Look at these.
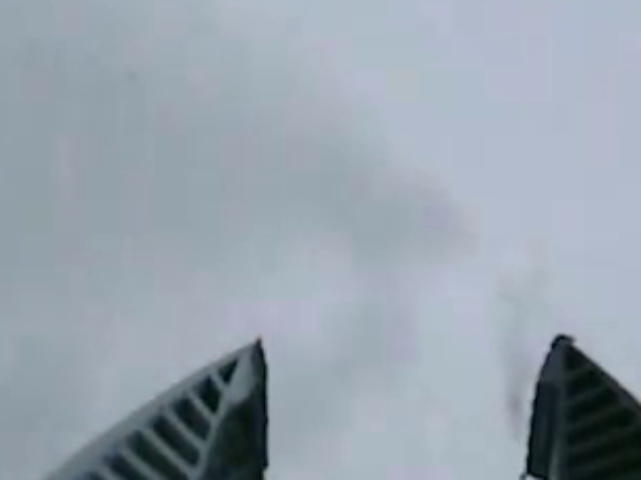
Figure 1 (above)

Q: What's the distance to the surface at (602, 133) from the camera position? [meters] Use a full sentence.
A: The depth of the surface at (602, 133) is 0.16 meters.
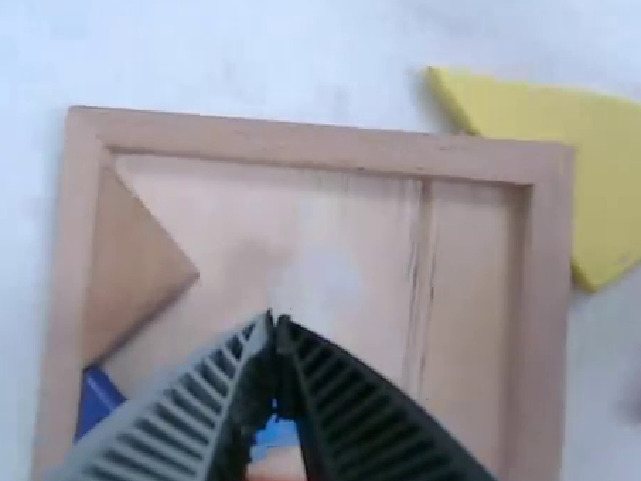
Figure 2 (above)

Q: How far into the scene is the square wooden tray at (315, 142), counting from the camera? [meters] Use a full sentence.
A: The estimated depth of the square wooden tray at (315, 142) from the camera is 0.17 meters.
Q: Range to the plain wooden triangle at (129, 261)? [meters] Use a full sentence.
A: The plain wooden triangle at (129, 261) appears at a camera distance of 0.17 meters.
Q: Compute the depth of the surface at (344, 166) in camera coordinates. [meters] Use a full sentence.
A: The estimated depth of the surface at (344, 166) from the camera is 0.16 meters.
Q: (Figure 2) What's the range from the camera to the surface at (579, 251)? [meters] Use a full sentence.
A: Along the camera's viewing axis, the surface at (579, 251) is 0.16 meters out.
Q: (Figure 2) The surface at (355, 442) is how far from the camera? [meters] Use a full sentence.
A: As far as I can tell, the surface at (355, 442) is 0.10 meters from the camera.
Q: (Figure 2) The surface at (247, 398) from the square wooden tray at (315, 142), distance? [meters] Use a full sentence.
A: The distance separating the surface at (247, 398) and the square wooden tray at (315, 142) is roughly 0.08 meters.
